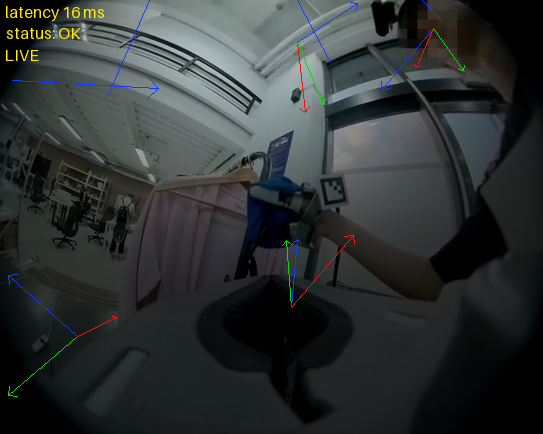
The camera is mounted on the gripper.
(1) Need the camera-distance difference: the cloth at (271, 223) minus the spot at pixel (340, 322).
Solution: 21.7 cm
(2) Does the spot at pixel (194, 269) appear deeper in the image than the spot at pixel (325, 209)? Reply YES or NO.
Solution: YES
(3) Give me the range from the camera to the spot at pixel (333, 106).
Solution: 104.4 cm
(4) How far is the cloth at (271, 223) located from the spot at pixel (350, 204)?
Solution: 86.3 cm
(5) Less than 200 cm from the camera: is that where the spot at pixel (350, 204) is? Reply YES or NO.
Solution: YES
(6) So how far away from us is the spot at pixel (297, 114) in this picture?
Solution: 100.5 cm
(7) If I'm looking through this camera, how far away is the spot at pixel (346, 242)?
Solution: 23.9 cm
